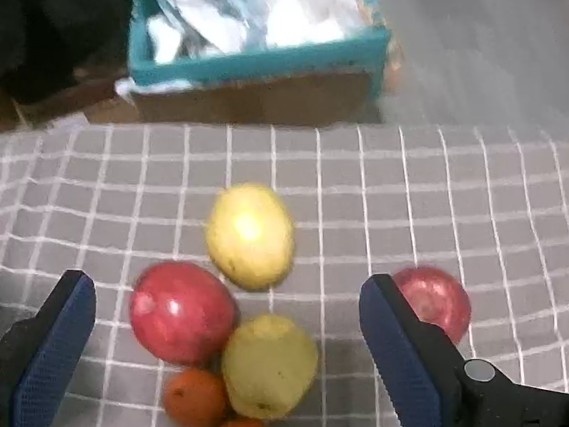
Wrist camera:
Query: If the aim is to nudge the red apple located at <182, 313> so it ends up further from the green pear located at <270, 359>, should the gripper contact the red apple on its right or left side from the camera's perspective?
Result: Right
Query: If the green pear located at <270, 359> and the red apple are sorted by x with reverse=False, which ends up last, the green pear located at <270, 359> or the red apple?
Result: The green pear
